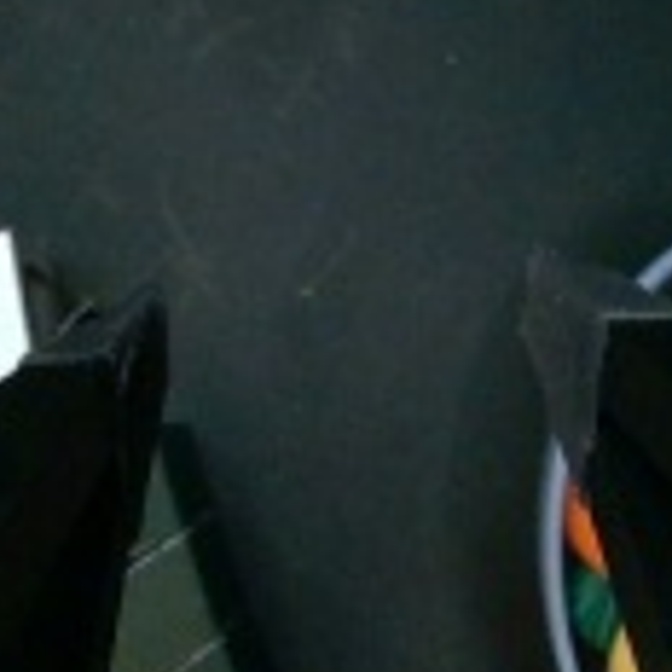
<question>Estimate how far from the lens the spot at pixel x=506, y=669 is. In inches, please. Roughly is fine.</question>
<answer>10 in</answer>
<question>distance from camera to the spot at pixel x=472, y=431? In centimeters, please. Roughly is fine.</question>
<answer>26 cm</answer>
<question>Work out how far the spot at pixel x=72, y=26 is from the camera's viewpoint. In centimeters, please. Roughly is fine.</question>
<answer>28 cm</answer>
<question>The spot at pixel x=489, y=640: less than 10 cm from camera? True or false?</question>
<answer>false</answer>
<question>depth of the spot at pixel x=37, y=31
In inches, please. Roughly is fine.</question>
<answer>11 in</answer>
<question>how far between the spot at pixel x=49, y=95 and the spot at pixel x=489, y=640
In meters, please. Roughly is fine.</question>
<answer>0.18 m</answer>
